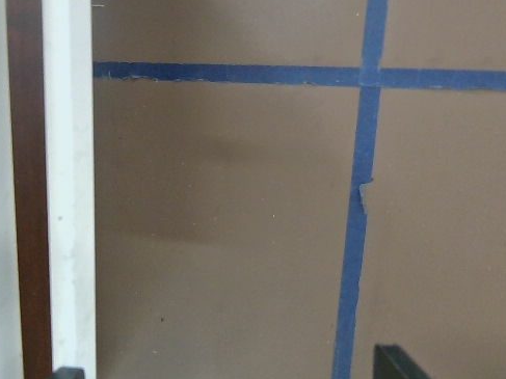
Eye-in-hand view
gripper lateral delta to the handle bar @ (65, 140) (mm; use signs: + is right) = -49
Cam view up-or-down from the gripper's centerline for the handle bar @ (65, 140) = up
